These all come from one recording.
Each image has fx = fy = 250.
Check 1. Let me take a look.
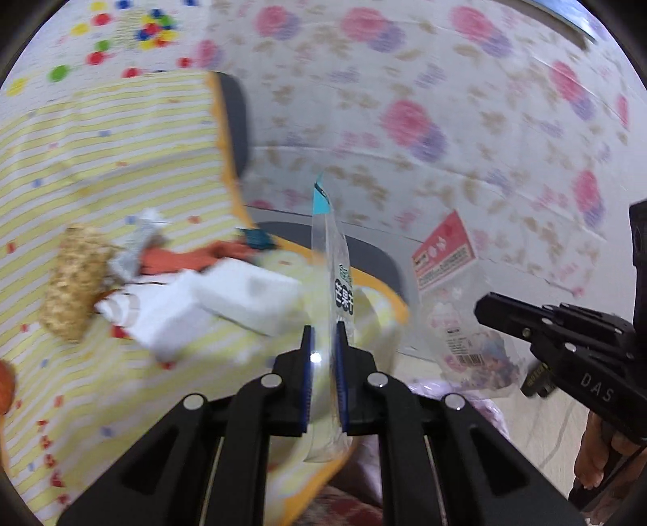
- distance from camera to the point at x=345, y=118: 49 centimetres
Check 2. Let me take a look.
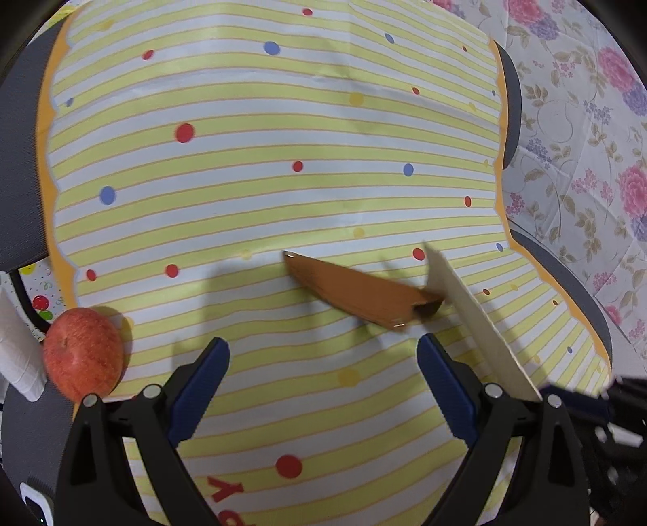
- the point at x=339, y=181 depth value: 22 centimetres
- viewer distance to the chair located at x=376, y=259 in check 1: 37 centimetres
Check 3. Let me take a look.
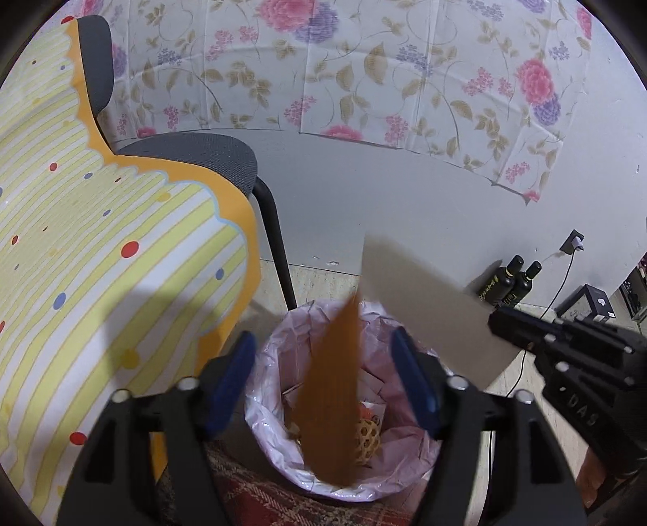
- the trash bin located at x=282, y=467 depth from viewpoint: 21 centimetres
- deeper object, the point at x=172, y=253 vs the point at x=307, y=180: the point at x=307, y=180
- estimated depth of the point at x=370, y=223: 60 centimetres
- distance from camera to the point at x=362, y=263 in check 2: 24 centimetres
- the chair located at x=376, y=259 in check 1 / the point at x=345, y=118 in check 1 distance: 36 centimetres
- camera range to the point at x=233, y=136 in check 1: 42 centimetres
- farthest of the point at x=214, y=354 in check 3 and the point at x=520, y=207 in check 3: the point at x=520, y=207 in check 3
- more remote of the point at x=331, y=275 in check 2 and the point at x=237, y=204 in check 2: the point at x=331, y=275 in check 2
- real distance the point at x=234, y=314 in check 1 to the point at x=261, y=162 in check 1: 53 centimetres
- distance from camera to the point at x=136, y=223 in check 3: 15 centimetres
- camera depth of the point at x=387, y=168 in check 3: 48 centimetres
